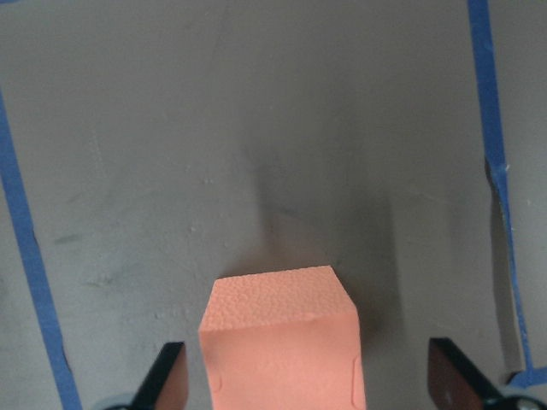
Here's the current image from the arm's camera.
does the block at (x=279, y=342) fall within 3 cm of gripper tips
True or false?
True.
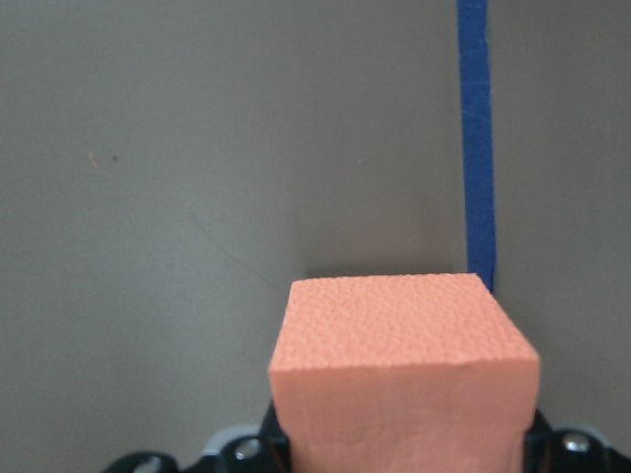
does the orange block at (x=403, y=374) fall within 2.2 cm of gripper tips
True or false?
False.
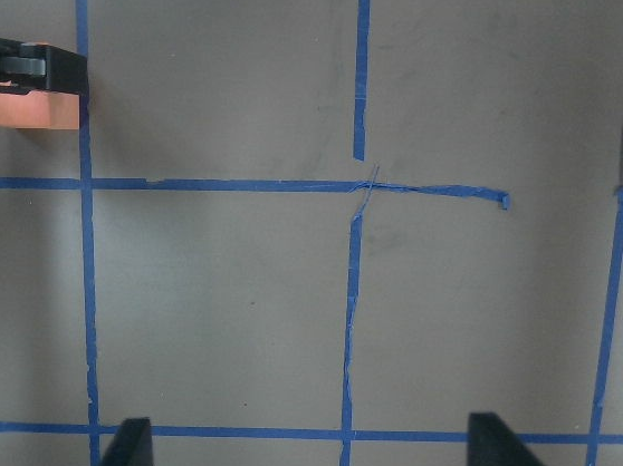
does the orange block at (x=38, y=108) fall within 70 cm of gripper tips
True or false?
True.
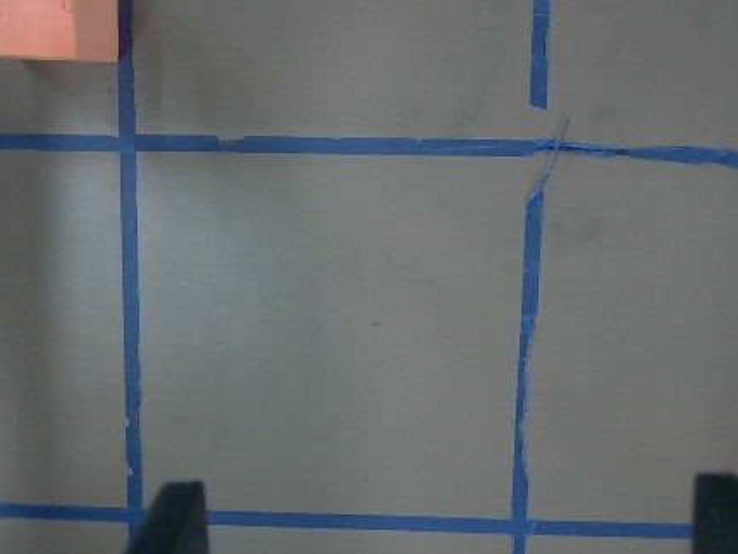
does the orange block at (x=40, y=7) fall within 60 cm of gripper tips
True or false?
True.
